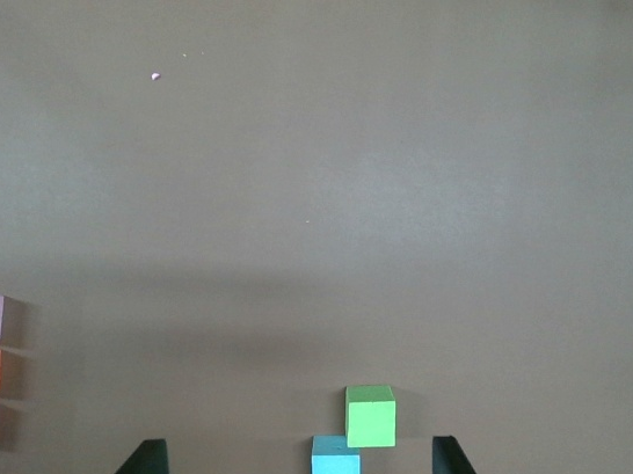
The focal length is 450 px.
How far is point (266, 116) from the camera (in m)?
0.575
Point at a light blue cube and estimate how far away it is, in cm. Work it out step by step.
Location: (336, 464)
Endpoints: (312, 467), (359, 467)
Size in pixels = 359 - 312 = 47 px
Real size ~ 6.0 cm
Distance = focal length * real size / size in pixels = 450 * 6.0 / 47 = 57.4 cm
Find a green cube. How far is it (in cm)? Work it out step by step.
Location: (370, 405)
Endpoints: (370, 386), (370, 446)
Size in pixels = 446 - 386 = 60 px
Real size ~ 7.6 cm
Distance = focal length * real size / size in pixels = 450 * 7.6 / 60 = 57.0 cm
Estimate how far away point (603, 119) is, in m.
0.576
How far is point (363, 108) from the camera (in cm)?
57.4
